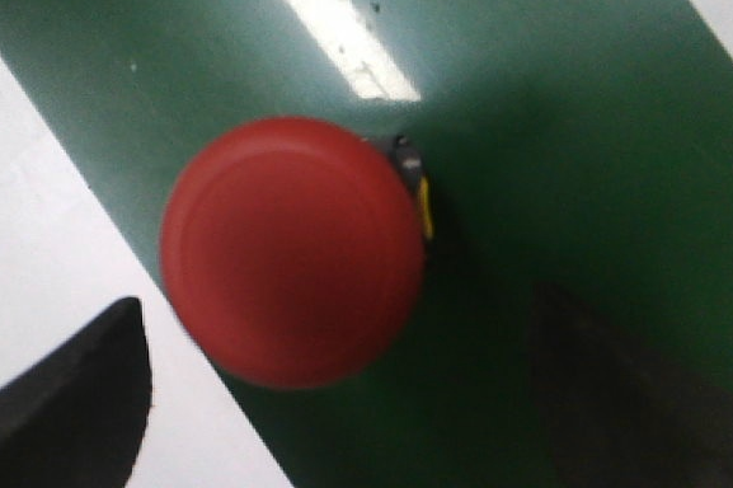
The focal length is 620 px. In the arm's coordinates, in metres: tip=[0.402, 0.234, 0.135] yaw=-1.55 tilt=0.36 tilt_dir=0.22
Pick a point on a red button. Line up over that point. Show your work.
Red button: at (291, 243)
Where the gripper would land: (347, 340)
Gap right in the image ≈ -0.007 m
Gap up in the image ≈ 0.020 m
Image right, in the arm's axes = (cos(yaw), sin(yaw)) = (cos(-1.55), sin(-1.55)) = (0.021, -1.000)
Image up, in the arm's axes = (-sin(yaw), cos(yaw)) = (1.000, 0.021)
Move = gap right × image right + gap up × image up = -0.007 × (0.021, -1.000) + 0.020 × (1.000, 0.021) = (0.020, 0.007) m
Goal = tip + move = (0.402, 0.234) + (0.020, 0.007) = (0.422, 0.241) m
Distance to move = √(0.020² + 0.007²) = 0.021 m
Lined up before the move (within 0.02 m)? 0.021 ≥ 0.02, so no
